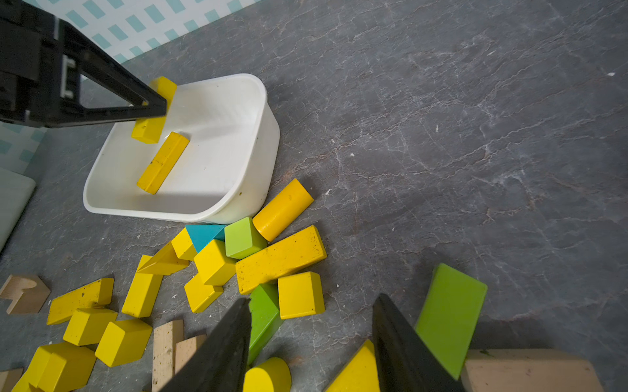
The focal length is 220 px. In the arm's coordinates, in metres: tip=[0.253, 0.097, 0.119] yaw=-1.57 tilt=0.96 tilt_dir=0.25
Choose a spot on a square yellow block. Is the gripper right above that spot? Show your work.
Square yellow block: pixel (302, 302)
Going straight down, the gripper lands at: (352, 311)
Offset right in the image ~ -0.034 m
Offset up in the image ~ 0.005 m
Image right, in the arm's axes = (cos(yaw), sin(yaw)) = (cos(-1.57), sin(-1.57)) = (0.001, -1.000)
Image up, in the arm's axes = (-sin(yaw), cos(yaw)) = (1.000, 0.001)
Move = offset right * image right + offset up * image up = -0.034 * (0.001, -1.000) + 0.005 * (1.000, 0.001) = (0.005, 0.034) m
Goal = tip + move = (0.253, 0.097) + (0.005, 0.034) = (0.258, 0.131) m
Length of the move = sqrt(0.005**2 + 0.034**2) = 0.034 m
Lined up (within 0.02 m)? 0.034 >= 0.02, so no
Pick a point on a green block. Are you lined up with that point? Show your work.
Green block: pixel (452, 306)
Going straight down, the gripper lands at: (352, 311)
Offset right in the image ~ 0.071 m
Offset up in the image ~ 0.004 m
Image right, in the arm's axes = (cos(yaw), sin(yaw)) = (cos(-1.57), sin(-1.57)) = (0.001, -1.000)
Image up, in the arm's axes = (-sin(yaw), cos(yaw)) = (1.000, 0.001)
Move = offset right * image right + offset up * image up = 0.071 * (0.001, -1.000) + 0.004 * (1.000, 0.001) = (0.004, -0.071) m
Goal = tip + move = (0.253, 0.097) + (0.004, -0.071) = (0.257, 0.026) m
Length of the move = sqrt(0.004**2 + (-0.071)**2) = 0.071 m
Lined up (within 0.02 m)? 0.071 >= 0.02, so no
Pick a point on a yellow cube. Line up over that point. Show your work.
Yellow cube: pixel (88, 323)
Going straight down, the gripper lands at: (352, 311)
Offset right in the image ~ -0.287 m
Offset up in the image ~ -0.016 m
Image right, in the arm's axes = (cos(yaw), sin(yaw)) = (cos(-1.57), sin(-1.57)) = (0.001, -1.000)
Image up, in the arm's axes = (-sin(yaw), cos(yaw)) = (1.000, 0.001)
Move = offset right * image right + offset up * image up = -0.287 * (0.001, -1.000) + (-0.016) * (1.000, 0.001) = (-0.016, 0.287) m
Goal = tip + move = (0.253, 0.097) + (-0.016, 0.287) = (0.237, 0.384) m
Length of the move = sqrt((-0.016)**2 + 0.287**2) = 0.287 m
Already lined up (within 0.02 m)? 0.287 >= 0.02, so no
